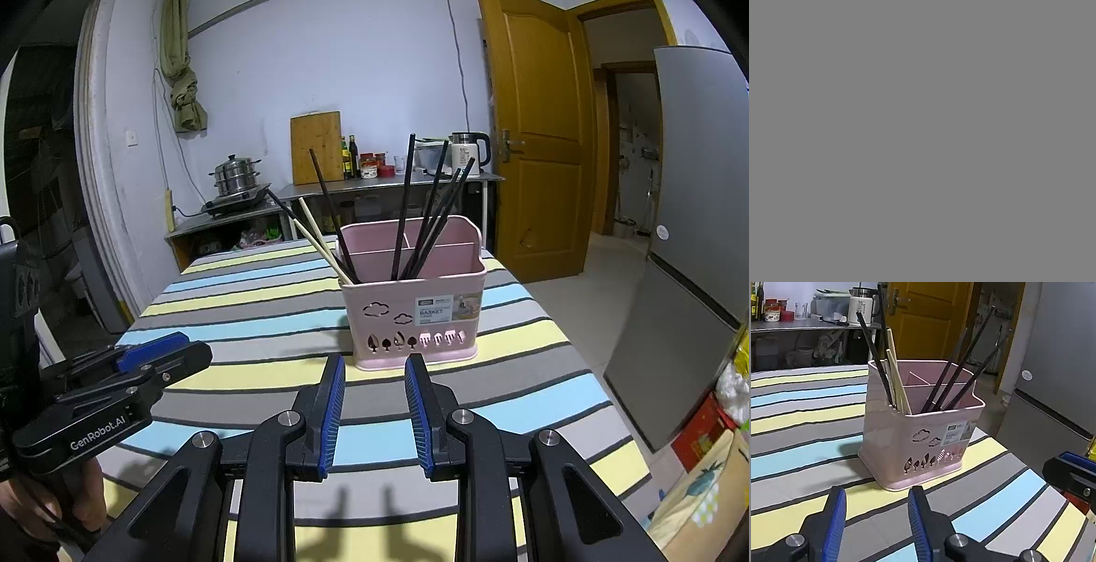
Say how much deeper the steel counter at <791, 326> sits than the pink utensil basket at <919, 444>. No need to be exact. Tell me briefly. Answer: 84 centimeters.
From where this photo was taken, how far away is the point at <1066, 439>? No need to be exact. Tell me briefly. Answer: Looks like 105 centimeters.
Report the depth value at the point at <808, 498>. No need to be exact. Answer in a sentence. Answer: I'd estimate 26 centimeters.
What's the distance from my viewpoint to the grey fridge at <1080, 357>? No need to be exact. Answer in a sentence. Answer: I'd estimate 94 centimeters.
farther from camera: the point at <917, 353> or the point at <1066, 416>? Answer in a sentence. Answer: It's the point at <917, 353>.
